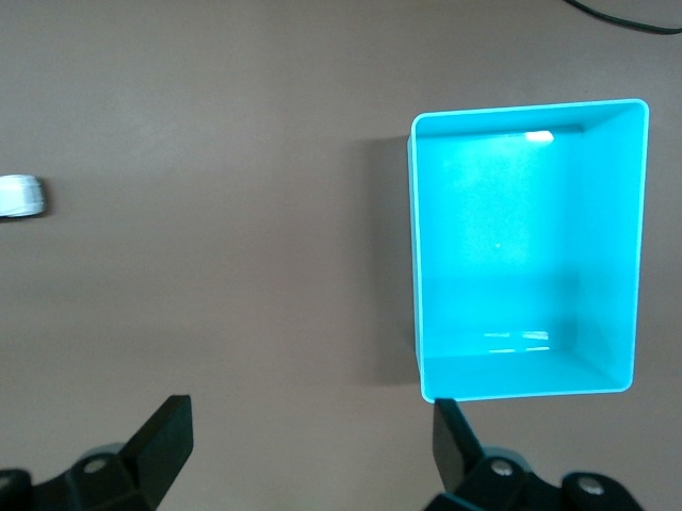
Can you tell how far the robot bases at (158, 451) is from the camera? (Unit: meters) 0.122 meters
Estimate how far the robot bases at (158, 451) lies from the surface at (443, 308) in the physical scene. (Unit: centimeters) 47.4 centimeters
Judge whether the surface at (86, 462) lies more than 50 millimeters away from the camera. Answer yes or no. yes
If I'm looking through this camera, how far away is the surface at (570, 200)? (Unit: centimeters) 52.9 centimeters
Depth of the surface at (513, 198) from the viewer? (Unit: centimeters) 53.0 centimeters
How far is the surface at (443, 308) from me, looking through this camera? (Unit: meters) 0.556 meters
